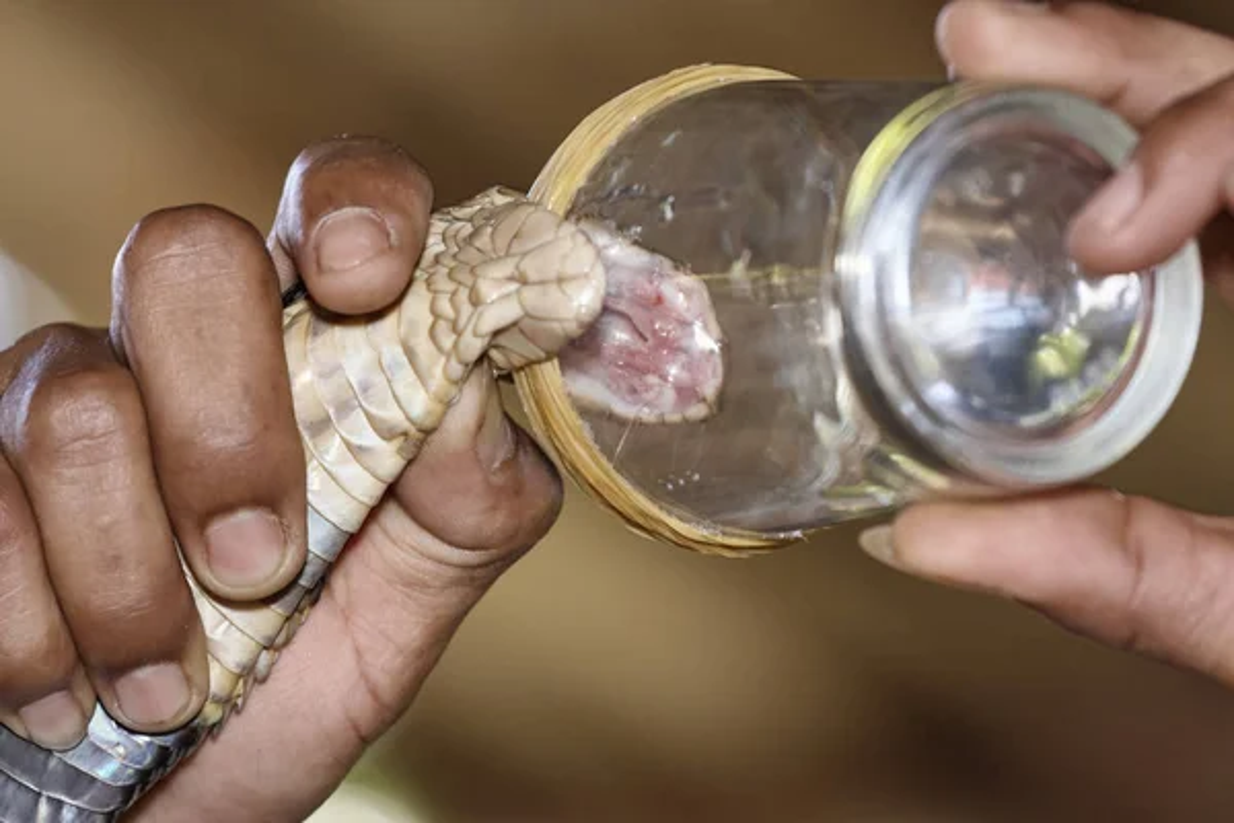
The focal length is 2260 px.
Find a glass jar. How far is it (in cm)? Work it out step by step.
Pixel: (864, 301)
Endpoints: (519, 375), (1198, 301)
Size in the image = sqrt((1198 - 519)^2 + (375 - 301)^2) = 683 px
Actual size ≈ 8.6 cm
Distance from the camera = focal length * actual size / size in the image = 2260 * 8.6 / 683 = 28.5 cm
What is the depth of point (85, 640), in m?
0.338
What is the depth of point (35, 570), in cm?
33.5
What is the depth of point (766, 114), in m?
0.324
